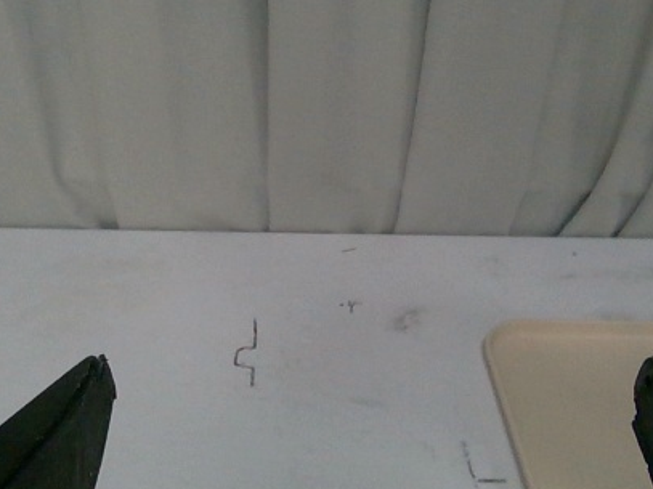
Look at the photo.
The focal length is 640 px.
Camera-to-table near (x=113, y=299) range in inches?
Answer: 20.6
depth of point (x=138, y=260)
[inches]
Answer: 22.5
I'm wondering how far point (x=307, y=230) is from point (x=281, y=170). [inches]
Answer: 3.0
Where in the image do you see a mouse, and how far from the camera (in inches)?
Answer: not in view
